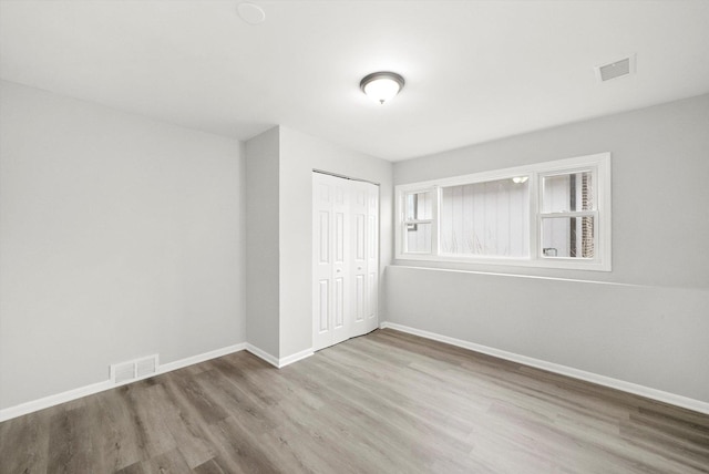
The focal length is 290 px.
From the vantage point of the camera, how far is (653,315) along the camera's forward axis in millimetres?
2594

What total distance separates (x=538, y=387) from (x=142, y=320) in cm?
394

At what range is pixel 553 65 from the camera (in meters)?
2.12

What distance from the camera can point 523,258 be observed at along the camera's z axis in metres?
3.54

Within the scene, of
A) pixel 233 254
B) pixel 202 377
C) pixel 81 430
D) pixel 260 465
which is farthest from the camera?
pixel 233 254

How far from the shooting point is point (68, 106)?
8.36 feet

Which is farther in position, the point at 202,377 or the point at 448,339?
the point at 448,339

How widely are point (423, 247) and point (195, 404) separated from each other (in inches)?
136

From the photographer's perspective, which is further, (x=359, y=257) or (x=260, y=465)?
(x=359, y=257)

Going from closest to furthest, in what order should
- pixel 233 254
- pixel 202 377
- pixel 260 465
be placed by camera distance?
pixel 260 465 → pixel 202 377 → pixel 233 254

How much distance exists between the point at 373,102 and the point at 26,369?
3.66 meters

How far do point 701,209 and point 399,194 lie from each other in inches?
127

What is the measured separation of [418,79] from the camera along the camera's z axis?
7.55 ft

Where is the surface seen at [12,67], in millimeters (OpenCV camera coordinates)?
(-2487, -1238, 2111)

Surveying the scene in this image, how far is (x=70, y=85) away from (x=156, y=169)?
0.89m

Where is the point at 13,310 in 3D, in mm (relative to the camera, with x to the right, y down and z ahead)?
(-2702, 584, 2301)

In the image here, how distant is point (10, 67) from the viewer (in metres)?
2.11

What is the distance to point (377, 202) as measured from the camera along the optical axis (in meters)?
4.52

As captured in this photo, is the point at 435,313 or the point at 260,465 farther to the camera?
the point at 435,313

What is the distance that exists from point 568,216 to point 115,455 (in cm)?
450

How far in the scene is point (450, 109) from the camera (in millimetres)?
2822

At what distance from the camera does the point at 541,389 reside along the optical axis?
2.71m

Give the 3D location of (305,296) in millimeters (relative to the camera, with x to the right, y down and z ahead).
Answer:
(-587, 706, 3455)
